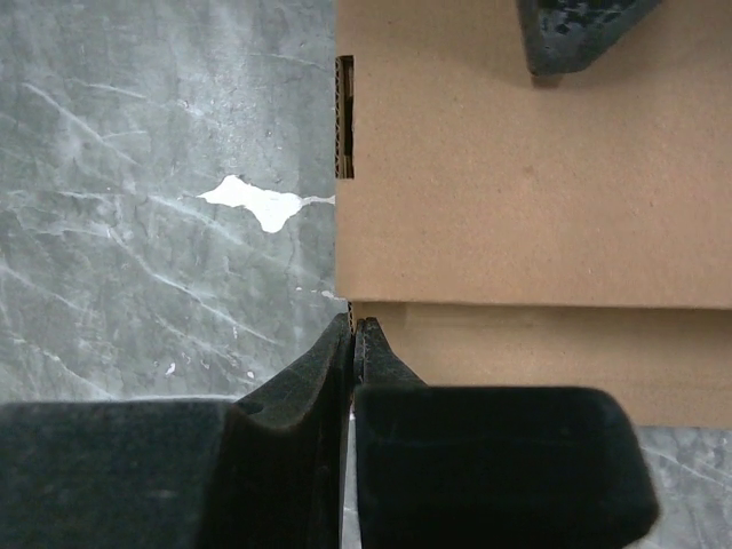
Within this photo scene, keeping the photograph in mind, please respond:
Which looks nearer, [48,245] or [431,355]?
[431,355]

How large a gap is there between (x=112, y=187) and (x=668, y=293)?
19.0cm

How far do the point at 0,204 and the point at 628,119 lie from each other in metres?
0.22

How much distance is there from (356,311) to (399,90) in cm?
7.7

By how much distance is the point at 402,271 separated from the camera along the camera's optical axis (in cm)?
11.4

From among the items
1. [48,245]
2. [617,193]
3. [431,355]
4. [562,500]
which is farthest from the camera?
[48,245]

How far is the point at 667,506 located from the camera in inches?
6.72

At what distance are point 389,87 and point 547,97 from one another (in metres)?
0.04

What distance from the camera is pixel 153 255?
17.5 centimetres

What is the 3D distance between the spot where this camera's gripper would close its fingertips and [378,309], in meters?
0.01

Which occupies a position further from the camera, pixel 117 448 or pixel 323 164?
pixel 323 164

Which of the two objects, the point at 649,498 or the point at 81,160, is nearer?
the point at 649,498

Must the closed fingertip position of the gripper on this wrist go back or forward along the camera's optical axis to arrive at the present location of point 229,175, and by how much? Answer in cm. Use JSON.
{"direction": "forward", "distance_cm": 2.0}

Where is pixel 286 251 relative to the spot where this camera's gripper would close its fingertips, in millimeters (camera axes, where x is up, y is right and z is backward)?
(24, -30, -21)

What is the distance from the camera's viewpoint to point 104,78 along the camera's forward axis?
16.9 centimetres

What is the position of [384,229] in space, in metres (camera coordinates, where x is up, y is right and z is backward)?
(0.011, 0.003, -0.114)

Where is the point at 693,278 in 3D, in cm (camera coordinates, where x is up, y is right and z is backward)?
(-0.2, 7.9, -11.1)

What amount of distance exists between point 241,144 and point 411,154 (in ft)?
0.27

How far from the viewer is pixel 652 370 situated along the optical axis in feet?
0.51

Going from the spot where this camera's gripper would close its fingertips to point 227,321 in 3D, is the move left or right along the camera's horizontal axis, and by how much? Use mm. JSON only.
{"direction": "left", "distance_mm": 55}

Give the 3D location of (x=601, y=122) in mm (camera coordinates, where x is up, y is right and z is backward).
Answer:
(36, 55, -109)

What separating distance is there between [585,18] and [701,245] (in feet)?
0.21

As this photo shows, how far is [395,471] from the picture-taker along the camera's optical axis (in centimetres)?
3.0

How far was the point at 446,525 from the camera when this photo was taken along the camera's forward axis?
28mm

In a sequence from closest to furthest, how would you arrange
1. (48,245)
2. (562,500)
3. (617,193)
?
(562,500)
(617,193)
(48,245)

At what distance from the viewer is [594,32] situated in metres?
0.09

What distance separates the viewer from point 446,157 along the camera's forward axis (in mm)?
112
